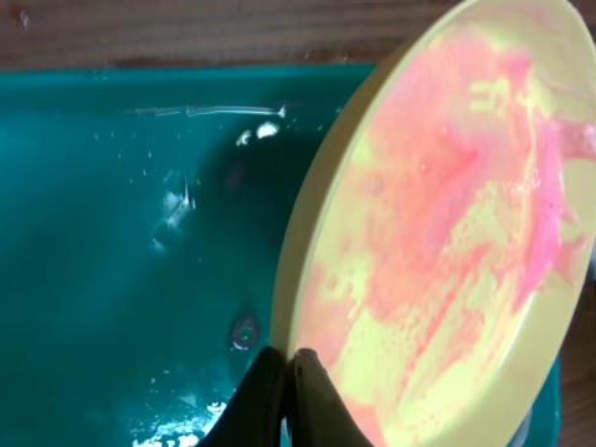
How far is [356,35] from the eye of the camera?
0.245 meters

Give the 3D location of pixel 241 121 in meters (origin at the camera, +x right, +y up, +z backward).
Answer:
(-0.031, 0.056, -0.221)

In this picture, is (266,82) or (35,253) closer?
(35,253)

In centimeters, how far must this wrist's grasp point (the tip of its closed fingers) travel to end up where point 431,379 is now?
6.4

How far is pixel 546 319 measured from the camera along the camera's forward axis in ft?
0.521

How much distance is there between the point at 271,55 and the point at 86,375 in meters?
0.198

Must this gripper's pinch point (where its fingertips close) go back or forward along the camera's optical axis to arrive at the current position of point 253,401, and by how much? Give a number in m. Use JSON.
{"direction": "back", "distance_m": 0.028}

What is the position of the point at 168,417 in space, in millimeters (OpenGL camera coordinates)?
(-71, -106, -216)

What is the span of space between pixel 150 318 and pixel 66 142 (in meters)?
0.098

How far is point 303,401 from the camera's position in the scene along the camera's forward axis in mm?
68

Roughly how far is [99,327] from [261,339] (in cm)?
8.6

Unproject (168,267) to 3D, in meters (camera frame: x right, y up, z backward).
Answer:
(-0.069, -0.023, -0.211)

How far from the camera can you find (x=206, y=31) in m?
0.214

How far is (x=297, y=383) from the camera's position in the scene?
2.98 inches

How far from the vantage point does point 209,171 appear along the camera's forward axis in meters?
0.216

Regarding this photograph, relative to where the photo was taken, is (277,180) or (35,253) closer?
(35,253)

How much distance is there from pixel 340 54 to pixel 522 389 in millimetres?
195

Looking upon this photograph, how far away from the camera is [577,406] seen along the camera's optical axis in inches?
13.19

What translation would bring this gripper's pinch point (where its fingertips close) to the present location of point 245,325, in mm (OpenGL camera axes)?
(-26, -24, -133)

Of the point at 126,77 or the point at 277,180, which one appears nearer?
the point at 126,77

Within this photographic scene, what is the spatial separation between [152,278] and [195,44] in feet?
0.414

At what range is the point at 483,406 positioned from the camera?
5.86 inches

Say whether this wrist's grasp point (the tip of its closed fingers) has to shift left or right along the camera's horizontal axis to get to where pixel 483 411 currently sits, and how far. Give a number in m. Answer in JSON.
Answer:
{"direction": "right", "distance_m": 0.072}

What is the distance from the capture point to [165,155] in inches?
8.18

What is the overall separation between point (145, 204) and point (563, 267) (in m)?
0.190
